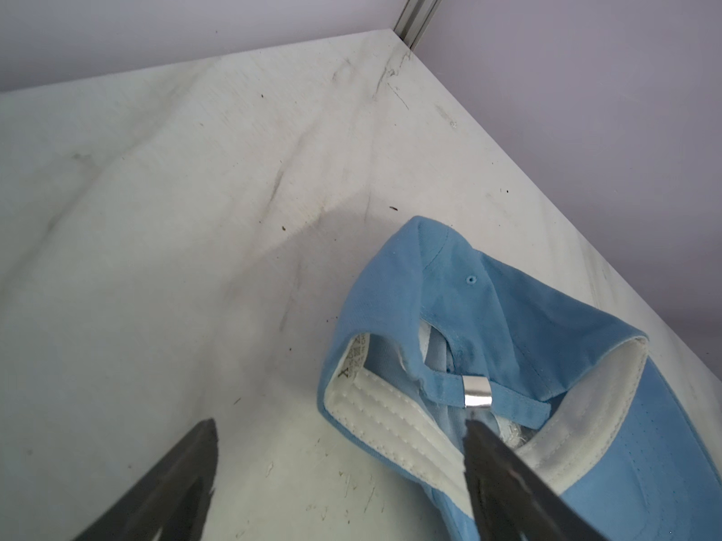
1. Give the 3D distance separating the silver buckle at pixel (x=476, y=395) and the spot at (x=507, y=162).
Around 300 mm
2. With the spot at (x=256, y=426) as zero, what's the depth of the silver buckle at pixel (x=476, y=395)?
Around 57 mm
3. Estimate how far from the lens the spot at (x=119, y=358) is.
Around 128 mm
